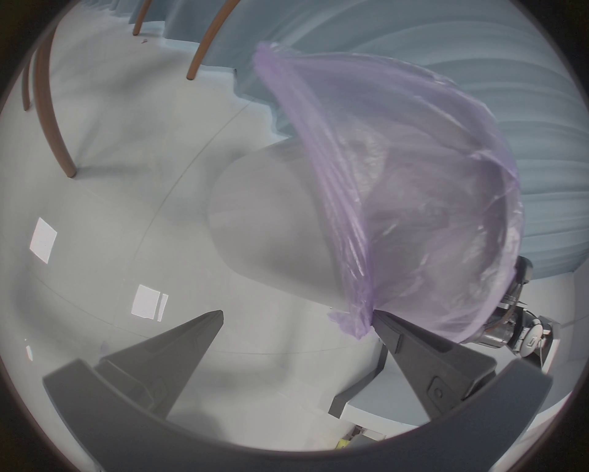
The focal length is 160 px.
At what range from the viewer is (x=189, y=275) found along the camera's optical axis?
12.87 inches

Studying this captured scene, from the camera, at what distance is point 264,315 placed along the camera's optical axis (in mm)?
470

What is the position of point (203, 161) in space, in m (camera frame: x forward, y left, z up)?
(0.360, 0.240, 0.198)

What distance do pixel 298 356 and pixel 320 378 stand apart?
0.294m

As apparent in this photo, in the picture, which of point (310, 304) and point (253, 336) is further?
point (310, 304)

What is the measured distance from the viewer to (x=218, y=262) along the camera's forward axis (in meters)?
0.384

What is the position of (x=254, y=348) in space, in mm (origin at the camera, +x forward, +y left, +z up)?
(427, 127, -350)

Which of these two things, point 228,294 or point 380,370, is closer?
point 228,294

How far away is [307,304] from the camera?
0.626 metres

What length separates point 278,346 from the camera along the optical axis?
498mm

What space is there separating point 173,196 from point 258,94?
1.512 ft

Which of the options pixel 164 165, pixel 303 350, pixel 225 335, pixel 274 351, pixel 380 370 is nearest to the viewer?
pixel 164 165

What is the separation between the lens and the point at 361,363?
3.595 feet

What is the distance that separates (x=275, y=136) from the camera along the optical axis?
0.556m

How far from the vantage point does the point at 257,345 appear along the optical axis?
17.20 inches

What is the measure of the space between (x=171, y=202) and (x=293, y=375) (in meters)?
0.755

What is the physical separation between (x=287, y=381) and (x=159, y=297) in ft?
1.893

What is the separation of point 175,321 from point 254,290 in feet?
0.763

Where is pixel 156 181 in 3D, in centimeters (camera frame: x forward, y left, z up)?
(27.6, 31.3, 12.5)

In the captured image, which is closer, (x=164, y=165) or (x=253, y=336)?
(x=164, y=165)

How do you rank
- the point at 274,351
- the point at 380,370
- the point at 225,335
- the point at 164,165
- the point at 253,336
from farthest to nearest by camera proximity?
1. the point at 380,370
2. the point at 274,351
3. the point at 253,336
4. the point at 225,335
5. the point at 164,165

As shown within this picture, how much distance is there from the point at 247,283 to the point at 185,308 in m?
0.182

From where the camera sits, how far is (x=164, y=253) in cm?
28.9
